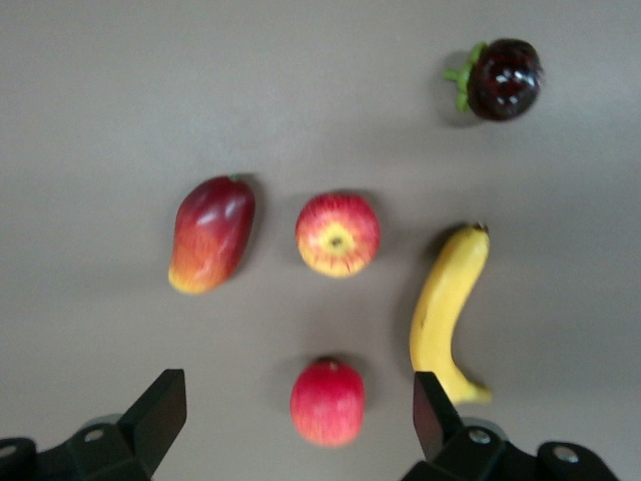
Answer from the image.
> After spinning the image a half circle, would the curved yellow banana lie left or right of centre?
Left
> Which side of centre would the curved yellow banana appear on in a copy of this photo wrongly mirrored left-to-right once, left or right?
Left
